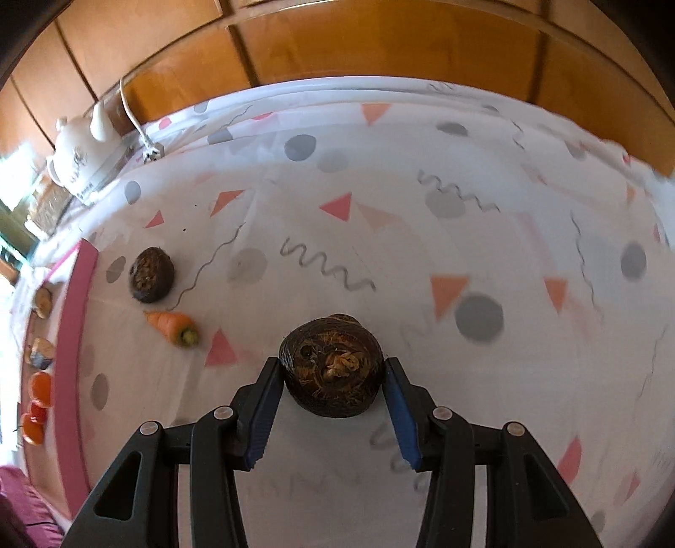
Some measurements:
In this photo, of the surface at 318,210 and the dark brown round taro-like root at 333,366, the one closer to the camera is the dark brown round taro-like root at 333,366.
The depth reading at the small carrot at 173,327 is 5.3 in.
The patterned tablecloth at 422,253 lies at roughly 6.0 in from the camera.
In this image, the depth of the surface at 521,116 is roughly 7.7 in.
